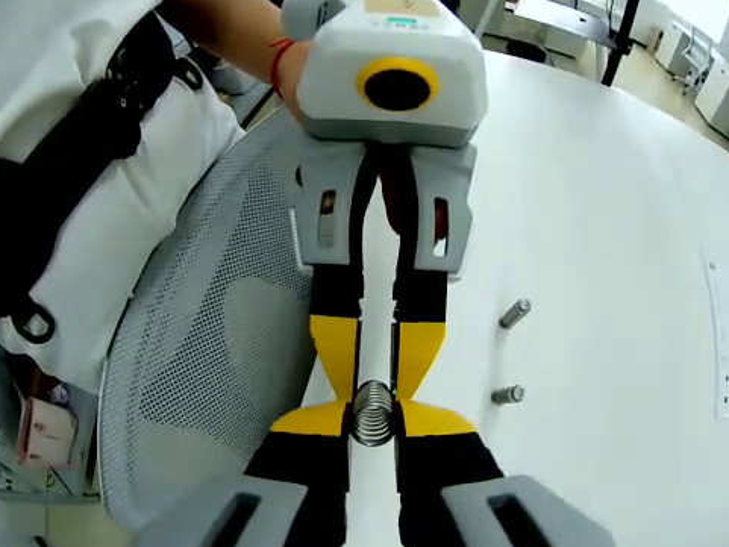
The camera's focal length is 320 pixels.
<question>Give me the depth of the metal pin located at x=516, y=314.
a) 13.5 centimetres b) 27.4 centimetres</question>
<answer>b</answer>
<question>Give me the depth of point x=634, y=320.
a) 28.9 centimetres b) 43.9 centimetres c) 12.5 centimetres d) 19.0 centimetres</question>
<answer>a</answer>
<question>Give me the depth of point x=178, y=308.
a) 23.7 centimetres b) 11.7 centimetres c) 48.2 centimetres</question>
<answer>a</answer>
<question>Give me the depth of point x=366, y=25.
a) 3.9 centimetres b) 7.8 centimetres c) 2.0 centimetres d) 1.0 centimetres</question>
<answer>b</answer>
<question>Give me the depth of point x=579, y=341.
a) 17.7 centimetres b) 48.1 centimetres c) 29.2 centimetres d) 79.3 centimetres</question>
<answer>c</answer>
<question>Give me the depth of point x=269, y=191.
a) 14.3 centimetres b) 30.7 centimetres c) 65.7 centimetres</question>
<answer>b</answer>
